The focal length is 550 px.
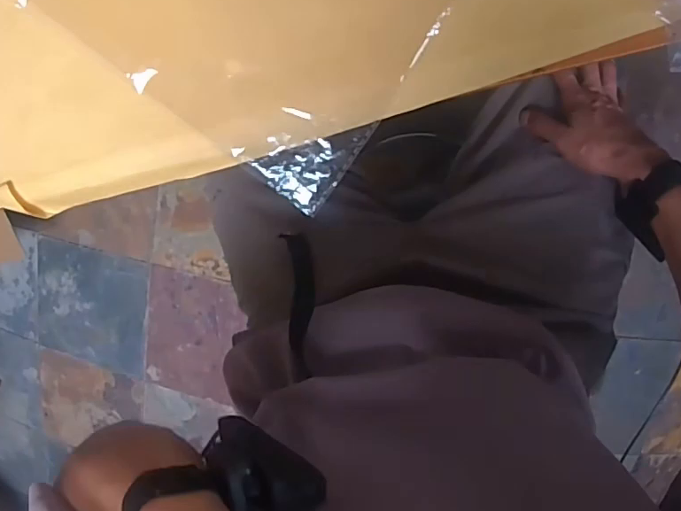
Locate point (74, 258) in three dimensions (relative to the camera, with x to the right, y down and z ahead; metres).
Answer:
(-0.584, 0.022, 1.111)

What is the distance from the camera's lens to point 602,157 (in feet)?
1.451

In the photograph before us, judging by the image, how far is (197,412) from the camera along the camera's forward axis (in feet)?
3.930

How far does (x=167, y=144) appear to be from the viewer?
27.5 centimetres

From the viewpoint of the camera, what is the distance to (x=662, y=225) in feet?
1.290

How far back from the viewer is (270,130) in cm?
26.9

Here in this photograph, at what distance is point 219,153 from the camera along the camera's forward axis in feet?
0.907

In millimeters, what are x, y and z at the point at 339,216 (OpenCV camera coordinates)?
(-1, -37, 512)

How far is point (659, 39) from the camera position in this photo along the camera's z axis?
0.765 feet

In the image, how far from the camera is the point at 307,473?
0.787 feet

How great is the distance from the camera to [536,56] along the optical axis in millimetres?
246

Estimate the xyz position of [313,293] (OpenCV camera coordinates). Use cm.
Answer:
(-2.3, 3.3, 47.9)
